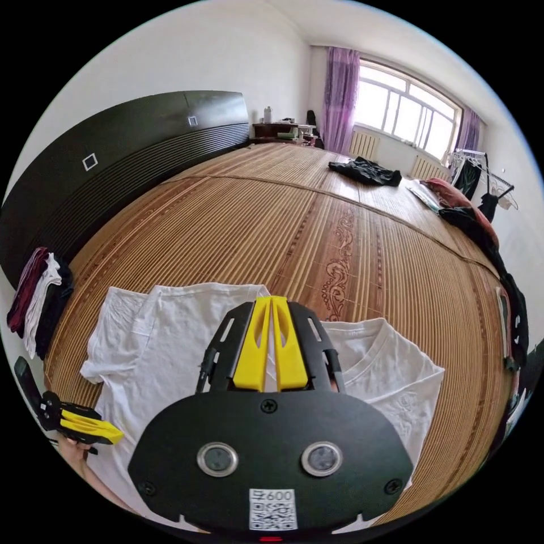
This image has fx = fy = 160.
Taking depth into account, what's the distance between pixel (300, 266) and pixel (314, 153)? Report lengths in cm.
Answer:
about 134.5 cm
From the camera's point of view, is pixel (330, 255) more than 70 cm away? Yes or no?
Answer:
no
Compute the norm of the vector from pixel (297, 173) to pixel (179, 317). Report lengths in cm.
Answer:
about 86.6 cm
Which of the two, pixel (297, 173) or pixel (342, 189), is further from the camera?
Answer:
pixel (297, 173)
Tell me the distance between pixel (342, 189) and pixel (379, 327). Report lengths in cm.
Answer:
about 65.1 cm
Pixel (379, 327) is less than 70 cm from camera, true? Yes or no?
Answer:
yes
